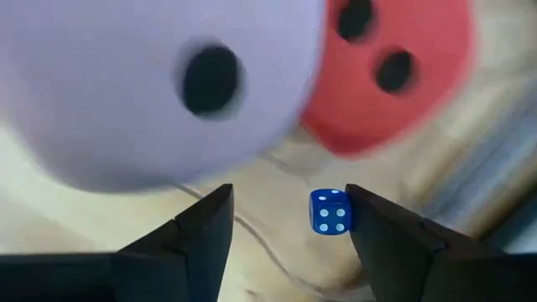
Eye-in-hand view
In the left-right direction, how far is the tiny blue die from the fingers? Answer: My estimate is 0.012 metres right.
